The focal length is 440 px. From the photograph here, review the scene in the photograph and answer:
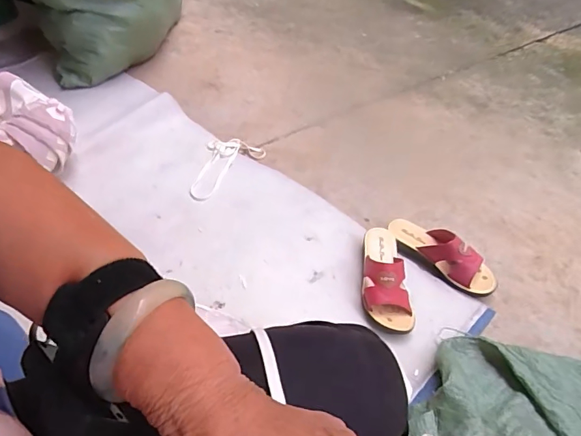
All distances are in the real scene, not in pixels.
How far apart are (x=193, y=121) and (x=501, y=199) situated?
32.09 inches

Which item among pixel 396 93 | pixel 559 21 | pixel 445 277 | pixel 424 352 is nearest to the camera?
pixel 424 352

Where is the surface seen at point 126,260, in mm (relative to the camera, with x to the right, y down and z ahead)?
(-87, 23, 228)

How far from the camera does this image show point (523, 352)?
790 mm

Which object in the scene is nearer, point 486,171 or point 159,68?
point 486,171

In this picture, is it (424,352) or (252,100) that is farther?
(252,100)

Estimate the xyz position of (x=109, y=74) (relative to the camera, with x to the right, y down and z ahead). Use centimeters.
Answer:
(-55.1, -43.9, 130.1)

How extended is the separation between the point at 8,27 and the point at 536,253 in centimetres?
175.9

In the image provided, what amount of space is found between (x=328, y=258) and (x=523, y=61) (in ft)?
3.61

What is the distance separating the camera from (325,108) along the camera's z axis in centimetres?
135.8

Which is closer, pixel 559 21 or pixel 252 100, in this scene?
pixel 252 100

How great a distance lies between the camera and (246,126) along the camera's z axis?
48.15 inches

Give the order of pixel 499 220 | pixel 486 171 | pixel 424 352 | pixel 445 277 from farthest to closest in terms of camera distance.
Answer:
pixel 486 171 → pixel 499 220 → pixel 445 277 → pixel 424 352

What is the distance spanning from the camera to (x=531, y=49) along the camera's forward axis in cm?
159.1

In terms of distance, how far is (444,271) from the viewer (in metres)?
0.89

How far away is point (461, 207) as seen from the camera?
1.07 meters

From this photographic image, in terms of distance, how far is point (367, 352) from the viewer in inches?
12.90

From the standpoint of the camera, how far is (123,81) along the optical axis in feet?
4.40

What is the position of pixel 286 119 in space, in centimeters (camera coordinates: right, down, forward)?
(-1.3, -28.6, 127.6)

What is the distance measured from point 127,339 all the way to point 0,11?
5.164 ft

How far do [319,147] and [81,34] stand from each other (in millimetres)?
748

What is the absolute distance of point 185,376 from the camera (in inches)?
7.49

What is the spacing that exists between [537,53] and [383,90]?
1.865ft
